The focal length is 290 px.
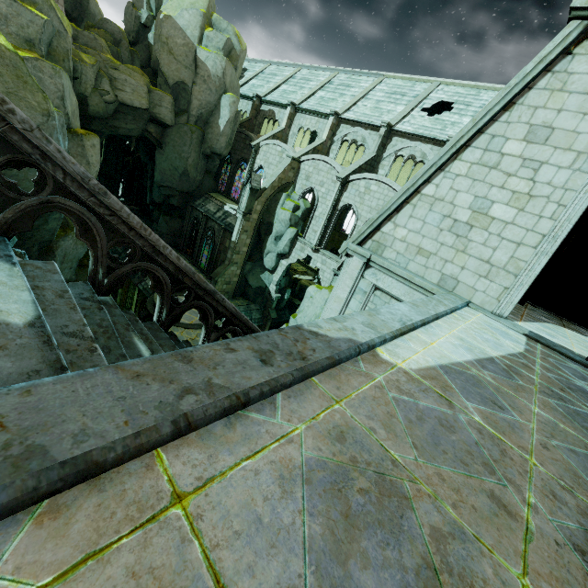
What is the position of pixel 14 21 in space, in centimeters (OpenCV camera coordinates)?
(-1203, -1171, 1264)

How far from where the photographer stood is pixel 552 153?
6230 mm

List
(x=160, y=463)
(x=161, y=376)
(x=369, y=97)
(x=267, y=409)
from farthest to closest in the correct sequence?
1. (x=369, y=97)
2. (x=267, y=409)
3. (x=161, y=376)
4. (x=160, y=463)

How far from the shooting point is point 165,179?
3030 cm

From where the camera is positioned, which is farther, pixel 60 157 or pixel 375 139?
pixel 375 139

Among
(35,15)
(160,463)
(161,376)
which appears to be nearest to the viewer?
(160,463)

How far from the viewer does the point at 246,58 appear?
42438 millimetres

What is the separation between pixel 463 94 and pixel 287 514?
33380mm

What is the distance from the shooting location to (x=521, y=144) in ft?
21.5

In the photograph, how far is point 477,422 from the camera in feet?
8.34

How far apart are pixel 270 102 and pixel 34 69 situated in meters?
25.5

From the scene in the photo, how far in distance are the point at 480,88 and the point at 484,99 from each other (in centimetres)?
174

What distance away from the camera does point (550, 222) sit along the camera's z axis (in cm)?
631

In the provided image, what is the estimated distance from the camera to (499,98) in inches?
259

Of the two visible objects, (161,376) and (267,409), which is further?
(267,409)

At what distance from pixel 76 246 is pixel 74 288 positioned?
1391cm

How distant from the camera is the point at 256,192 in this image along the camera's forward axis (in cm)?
2589

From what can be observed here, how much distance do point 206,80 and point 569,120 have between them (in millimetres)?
29657

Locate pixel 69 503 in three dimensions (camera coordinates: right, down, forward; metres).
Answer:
(-0.81, 0.75, 1.06)

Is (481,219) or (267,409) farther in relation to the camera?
(481,219)

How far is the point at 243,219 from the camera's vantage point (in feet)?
86.6

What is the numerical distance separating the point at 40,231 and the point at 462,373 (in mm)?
14526

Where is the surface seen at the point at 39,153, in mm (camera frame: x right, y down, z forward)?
(-2180, -1198, 2514)
